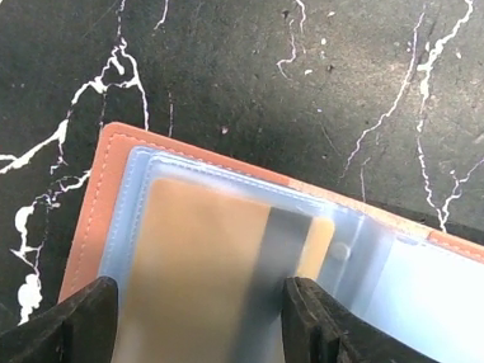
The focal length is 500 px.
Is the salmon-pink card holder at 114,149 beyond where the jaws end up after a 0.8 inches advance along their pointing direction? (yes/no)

Yes.

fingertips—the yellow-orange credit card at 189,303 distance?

0.7 centimeters.

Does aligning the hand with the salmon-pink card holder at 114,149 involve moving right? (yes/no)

No.

